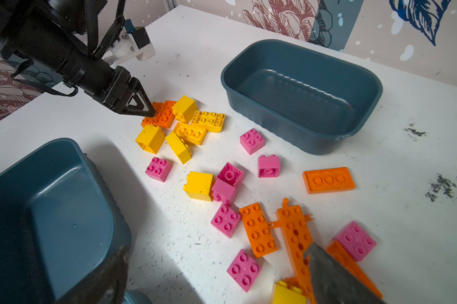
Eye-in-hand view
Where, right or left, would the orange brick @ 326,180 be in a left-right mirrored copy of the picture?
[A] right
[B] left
B
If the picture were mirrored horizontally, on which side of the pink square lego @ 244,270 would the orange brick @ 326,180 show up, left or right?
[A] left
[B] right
A
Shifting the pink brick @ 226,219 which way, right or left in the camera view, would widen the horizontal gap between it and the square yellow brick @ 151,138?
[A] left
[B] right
B
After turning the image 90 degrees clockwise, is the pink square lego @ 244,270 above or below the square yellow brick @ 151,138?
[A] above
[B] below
B
